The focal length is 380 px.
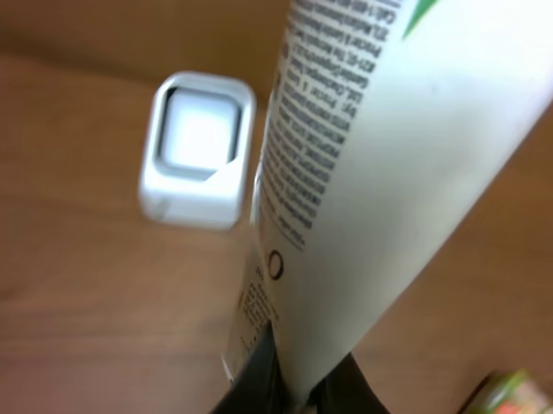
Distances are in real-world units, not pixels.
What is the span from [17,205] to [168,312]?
0.616 ft

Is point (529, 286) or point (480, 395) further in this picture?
point (529, 286)

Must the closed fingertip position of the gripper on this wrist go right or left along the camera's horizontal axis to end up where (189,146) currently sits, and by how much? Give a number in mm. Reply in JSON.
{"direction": "left", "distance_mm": 85}

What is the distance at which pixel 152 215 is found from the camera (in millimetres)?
391

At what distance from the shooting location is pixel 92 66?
45.4 centimetres

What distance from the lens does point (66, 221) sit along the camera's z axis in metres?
0.38

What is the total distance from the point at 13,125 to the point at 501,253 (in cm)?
55.5

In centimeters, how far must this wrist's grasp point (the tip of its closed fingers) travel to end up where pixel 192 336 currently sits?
28.4

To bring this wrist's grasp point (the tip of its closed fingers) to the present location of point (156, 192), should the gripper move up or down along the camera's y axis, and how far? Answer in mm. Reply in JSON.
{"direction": "up", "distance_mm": 48}

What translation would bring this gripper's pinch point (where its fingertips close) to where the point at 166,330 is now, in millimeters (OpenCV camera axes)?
(-107, 80, 258)

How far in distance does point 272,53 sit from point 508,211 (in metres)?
0.33

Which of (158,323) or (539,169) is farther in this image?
(539,169)

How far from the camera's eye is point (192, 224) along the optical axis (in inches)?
15.38

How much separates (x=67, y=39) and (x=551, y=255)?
2.009ft

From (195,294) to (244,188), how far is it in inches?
4.73

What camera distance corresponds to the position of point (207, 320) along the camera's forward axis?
0.36 metres

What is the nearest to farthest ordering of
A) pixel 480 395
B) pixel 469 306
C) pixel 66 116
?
1. pixel 480 395
2. pixel 469 306
3. pixel 66 116

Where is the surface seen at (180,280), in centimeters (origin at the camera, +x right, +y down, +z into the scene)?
(-9.3, 7.1, 37.0)

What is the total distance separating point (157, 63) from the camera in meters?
0.45

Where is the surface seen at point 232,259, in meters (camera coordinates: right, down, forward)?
(-0.044, 0.053, 0.381)

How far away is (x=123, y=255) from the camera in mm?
375

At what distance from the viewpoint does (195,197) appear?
35.7 cm

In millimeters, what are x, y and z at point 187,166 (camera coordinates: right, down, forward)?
(-80, -37, 345)

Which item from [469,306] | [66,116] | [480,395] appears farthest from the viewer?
[66,116]

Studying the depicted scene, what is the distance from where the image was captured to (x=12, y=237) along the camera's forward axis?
1.226 ft

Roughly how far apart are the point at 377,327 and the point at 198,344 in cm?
17.3
